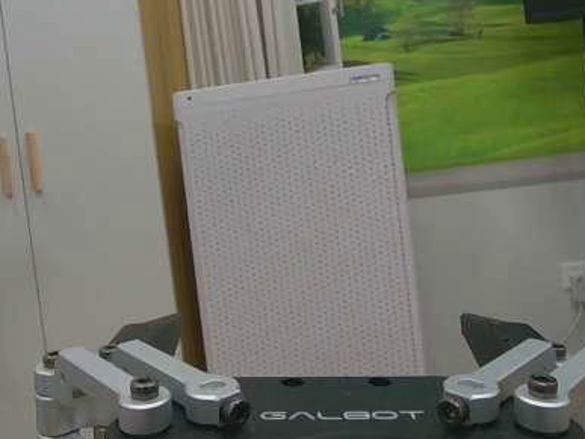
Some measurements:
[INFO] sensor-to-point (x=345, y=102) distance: 1.45 metres
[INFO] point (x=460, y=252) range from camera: 1.95 metres
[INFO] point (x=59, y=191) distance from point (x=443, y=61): 1.23 metres
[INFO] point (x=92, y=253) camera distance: 1.61 metres
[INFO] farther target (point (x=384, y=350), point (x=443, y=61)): point (x=443, y=61)
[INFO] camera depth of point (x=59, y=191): 1.61 metres
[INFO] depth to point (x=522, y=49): 1.84 metres
